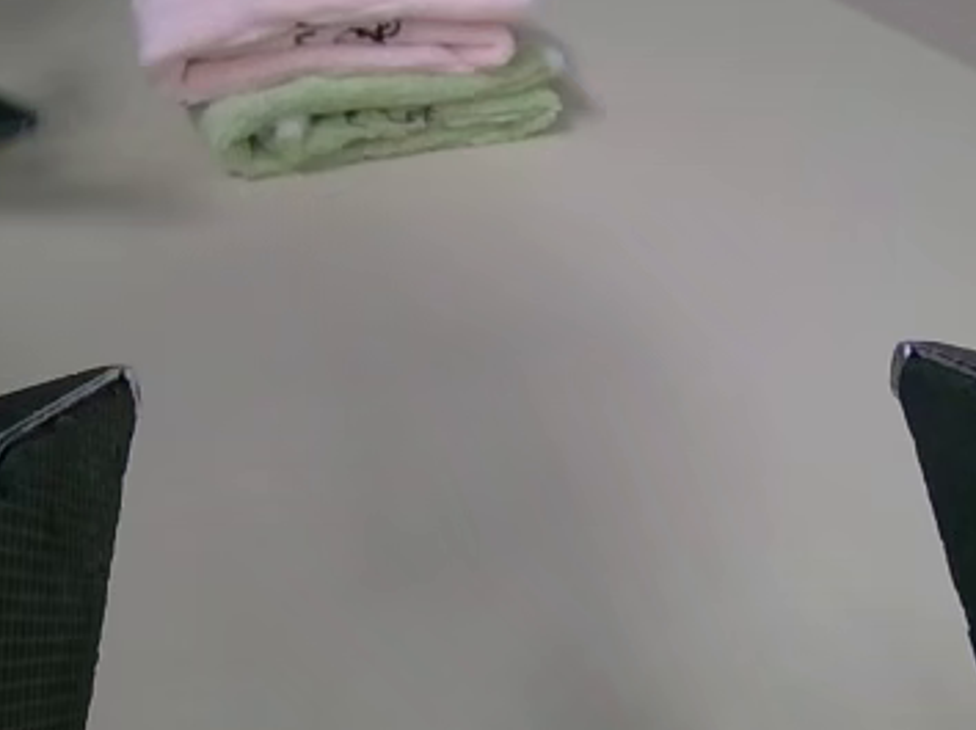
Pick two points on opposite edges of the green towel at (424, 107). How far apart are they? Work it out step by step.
Real size ≈ 16.0 cm
Edges: (210, 140), (553, 88)
Size in the image = √((553 − 210)² + (140 − 88)²) = 347 px
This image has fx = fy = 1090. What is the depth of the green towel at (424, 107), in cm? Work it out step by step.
Depth = focal length × real size / size in the image = 1090 × 16.0 / 347 = 50.3 cm
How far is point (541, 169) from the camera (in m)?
0.487
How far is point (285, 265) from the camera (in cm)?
41.7
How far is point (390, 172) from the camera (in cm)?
48.2
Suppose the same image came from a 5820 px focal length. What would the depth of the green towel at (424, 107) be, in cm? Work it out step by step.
Depth = focal length × real size / size in the image = 5820 × 16.0 / 347 = 268.4 cm
